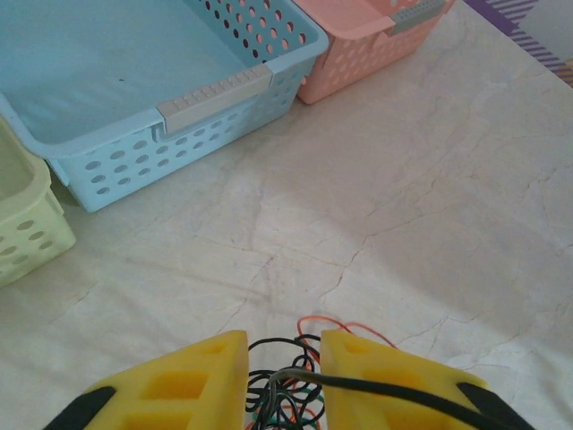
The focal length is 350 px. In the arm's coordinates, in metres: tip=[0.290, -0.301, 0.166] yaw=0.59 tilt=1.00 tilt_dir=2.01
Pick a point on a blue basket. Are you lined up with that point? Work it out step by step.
Blue basket: pixel (134, 161)
Where the gripper would land if it went straight down: (229, 388)
Gap right in the image ≈ -0.074 m
Gap up in the image ≈ 0.127 m
Image right, in the arm's axes = (cos(yaw), sin(yaw)) = (cos(0.59), sin(0.59)) = (0.831, 0.556)
Image up, in the arm's axes = (-sin(yaw), cos(yaw)) = (-0.556, 0.831)
Move = gap right × image right + gap up × image up = -0.074 × (0.831, 0.556) + 0.127 × (-0.556, 0.831) = (-0.132, 0.064) m
New position = tip + move = (0.290, -0.301) + (-0.132, 0.064) = (0.158, -0.237) m
Length of the move = √((-0.132)² + 0.064²) = 0.147 m
Lined up (within 0.02 m)? 0.147 ≥ 0.02, so no
